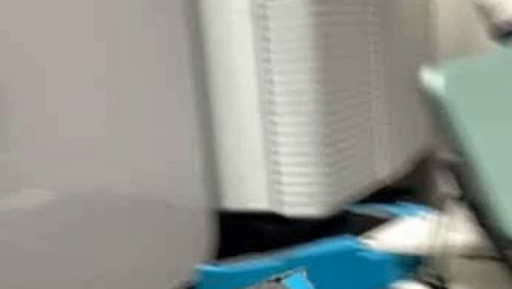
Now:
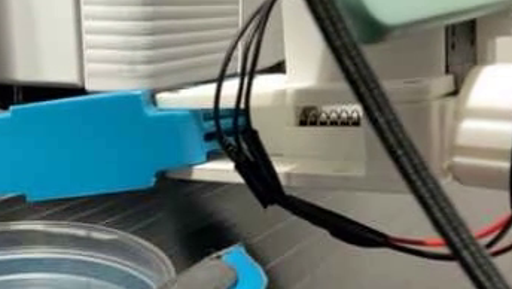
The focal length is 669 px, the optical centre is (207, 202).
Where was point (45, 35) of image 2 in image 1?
[248, 177]
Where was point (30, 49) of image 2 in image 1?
[236, 188]
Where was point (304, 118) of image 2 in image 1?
[473, 254]
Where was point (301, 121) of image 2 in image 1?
[471, 256]
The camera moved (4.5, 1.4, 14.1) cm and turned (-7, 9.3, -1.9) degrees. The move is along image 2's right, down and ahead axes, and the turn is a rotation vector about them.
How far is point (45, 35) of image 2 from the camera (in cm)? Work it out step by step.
Match in image 1: (248, 177)
Lens distortion: small
Without the rotation = (248, 177) rotated by (7, -9.3, 1.9) degrees = (141, 94)
Parallax in x = 141 − 45 = 96 px
Pixels from centre = 141 − 207 = -66 px
Depth = (focal length × move right − pixels from centre × move ahead) / parallax = (669 × 4.5 − (-66) × 14.1) / 96 = (3010.5 − (-930.6)) / 96 = 3941.1 / 96 = 41.1 cm
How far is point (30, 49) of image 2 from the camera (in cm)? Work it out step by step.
Match in image 1: (236, 188)
Lens distortion: small
Without the rotation = (236, 188) rotated by (7, -9.3, 1.9) degrees = (128, 104)
Parallax in x = 128 − 30 = 98 px
Pixels from centre = 128 − 207 = -79 px
Depth = (focal length × move right − pixels from centre × move ahead) / parallax = (669 × 4.5 − (-79) × 14.1) / 98 = (3010.5 − (-1113.9)) / 98 = 4124.4 / 98 = 42.1 cm
